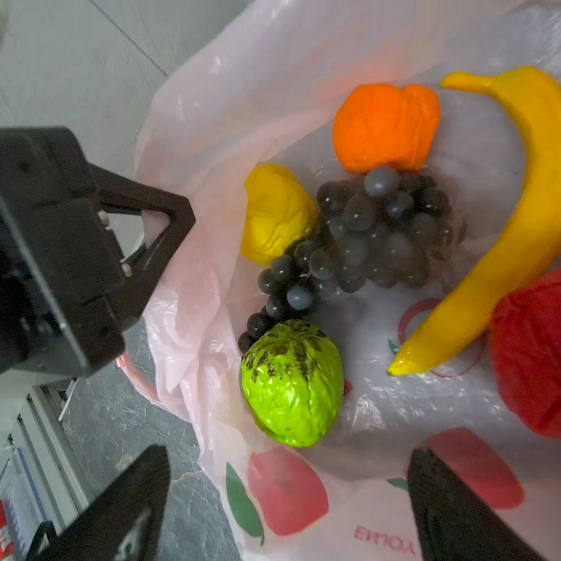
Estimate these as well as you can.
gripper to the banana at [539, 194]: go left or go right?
right

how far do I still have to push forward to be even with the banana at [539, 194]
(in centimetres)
10.4

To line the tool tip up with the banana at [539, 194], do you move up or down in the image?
up

